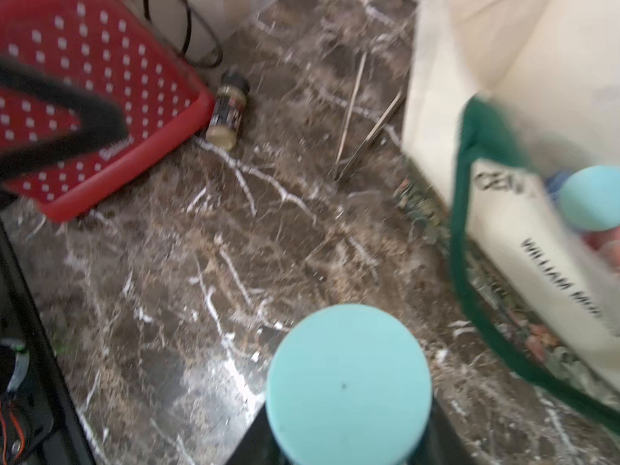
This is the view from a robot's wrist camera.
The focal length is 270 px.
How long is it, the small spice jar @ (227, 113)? ~112 mm
